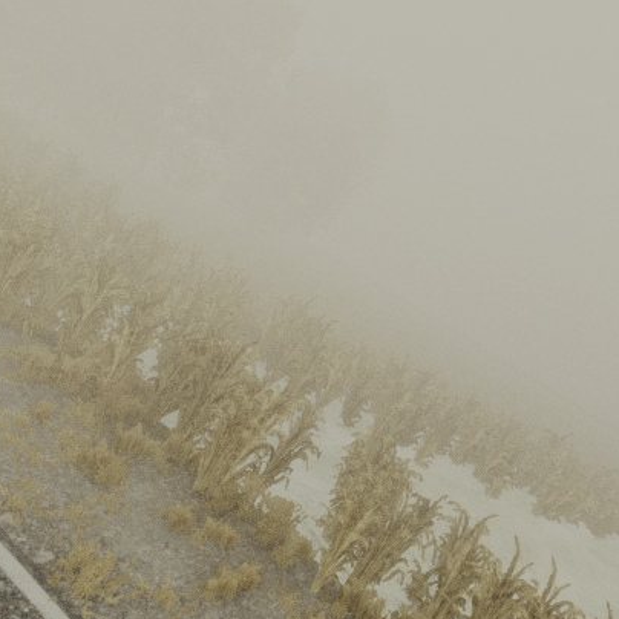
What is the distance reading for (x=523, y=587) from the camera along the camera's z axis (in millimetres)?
5485

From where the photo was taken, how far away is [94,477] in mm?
6673

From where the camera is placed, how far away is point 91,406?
7.89 metres

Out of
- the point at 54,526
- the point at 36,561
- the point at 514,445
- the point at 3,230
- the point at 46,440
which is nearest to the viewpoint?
the point at 36,561

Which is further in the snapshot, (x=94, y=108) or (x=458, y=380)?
(x=94, y=108)

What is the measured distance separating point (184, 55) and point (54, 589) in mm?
34624

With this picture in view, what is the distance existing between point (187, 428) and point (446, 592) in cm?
455

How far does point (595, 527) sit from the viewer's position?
14.3 meters

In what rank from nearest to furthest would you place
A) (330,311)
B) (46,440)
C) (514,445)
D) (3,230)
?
(46,440), (3,230), (514,445), (330,311)

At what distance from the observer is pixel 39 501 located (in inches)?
229

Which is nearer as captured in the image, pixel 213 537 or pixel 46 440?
pixel 213 537

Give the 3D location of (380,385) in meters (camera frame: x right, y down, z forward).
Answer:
(2.29, 2.38, 14.92)

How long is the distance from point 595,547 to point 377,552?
1172 cm

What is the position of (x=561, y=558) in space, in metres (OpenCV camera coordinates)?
(7.25, 7.16, 12.88)

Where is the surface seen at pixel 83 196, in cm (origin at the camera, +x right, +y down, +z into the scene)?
(-773, -388, 1874)

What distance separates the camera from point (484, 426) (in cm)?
1495

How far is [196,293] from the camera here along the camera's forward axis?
13.1 metres

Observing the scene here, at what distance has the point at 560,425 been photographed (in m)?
29.3
